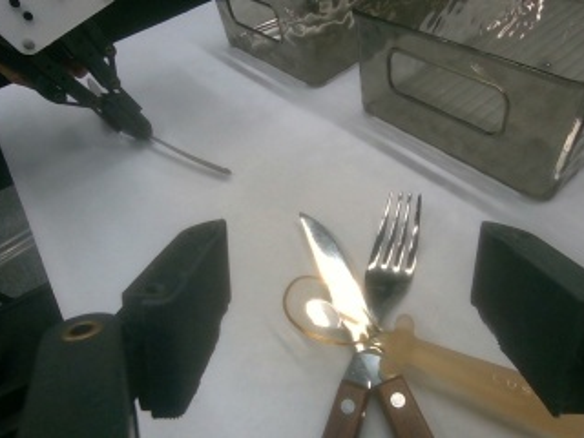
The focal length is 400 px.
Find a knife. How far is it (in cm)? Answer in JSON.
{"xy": [365, 382], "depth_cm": 17.0}
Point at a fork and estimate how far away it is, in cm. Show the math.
Location: (389, 271)
Edge pixels: (371, 250), (415, 262)
Span in the image = sqrt((415 - 371)**2 + (262 - 250)**2) = 46 px
Actual span ~ 2.4 cm
Depth = focal length * actual span / span in the image = 400 * 2.4 / 46 = 20.9 cm
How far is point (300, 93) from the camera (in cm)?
33.8
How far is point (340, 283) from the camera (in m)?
0.21
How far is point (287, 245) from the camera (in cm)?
23.4
